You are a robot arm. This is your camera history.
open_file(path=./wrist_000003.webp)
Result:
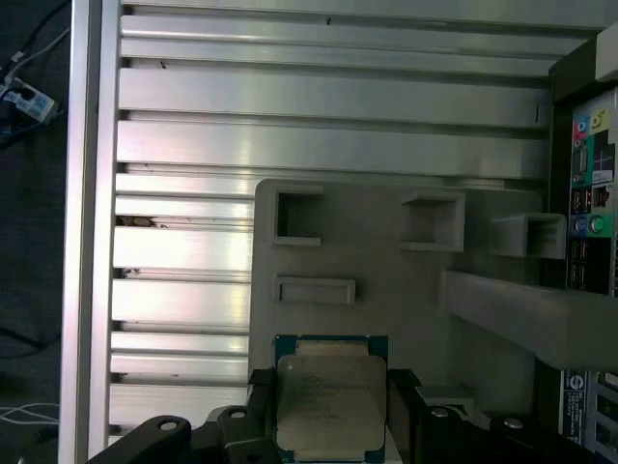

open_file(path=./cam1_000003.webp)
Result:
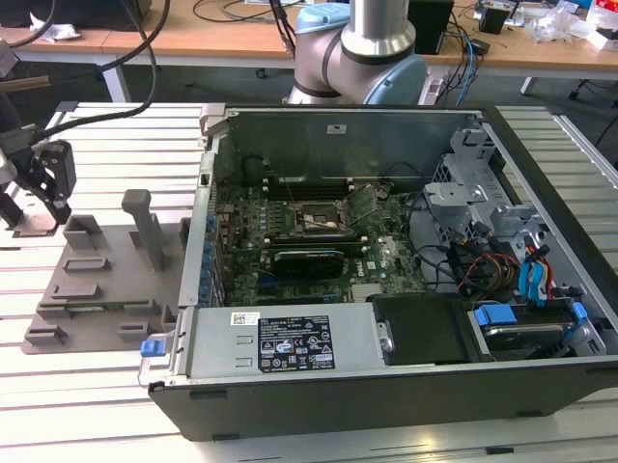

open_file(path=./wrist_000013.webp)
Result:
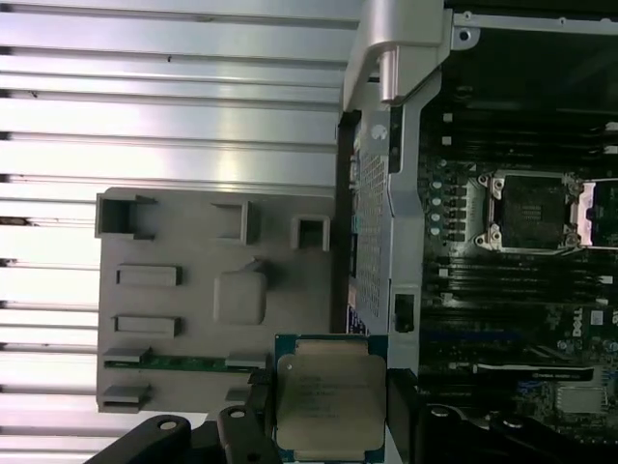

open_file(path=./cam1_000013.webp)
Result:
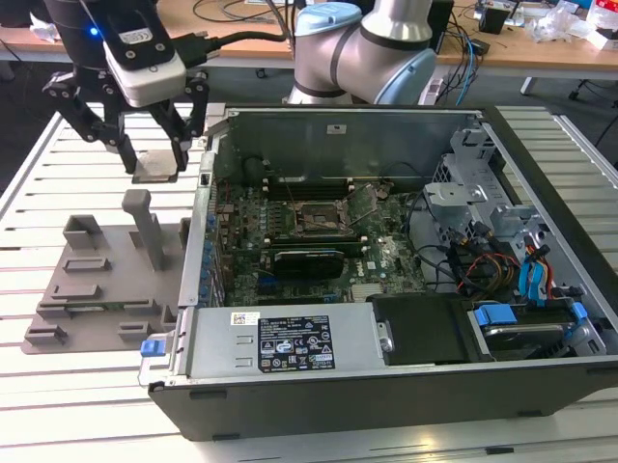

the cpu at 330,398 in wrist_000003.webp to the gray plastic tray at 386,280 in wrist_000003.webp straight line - 15.2 centimetres
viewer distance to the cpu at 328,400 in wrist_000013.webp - 14.4 centimetres
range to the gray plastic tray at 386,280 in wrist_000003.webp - 28.4 centimetres
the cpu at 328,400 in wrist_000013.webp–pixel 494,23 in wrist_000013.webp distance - 20.1 centimetres
